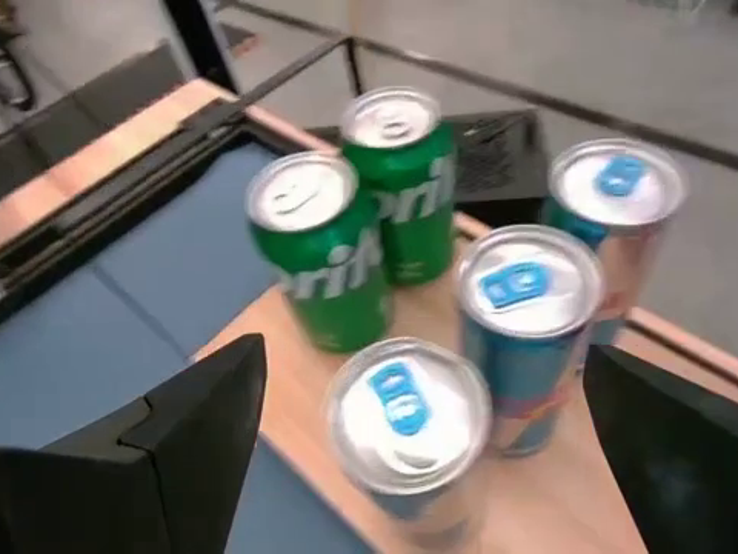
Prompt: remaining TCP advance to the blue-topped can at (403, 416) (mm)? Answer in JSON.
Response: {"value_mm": 33}

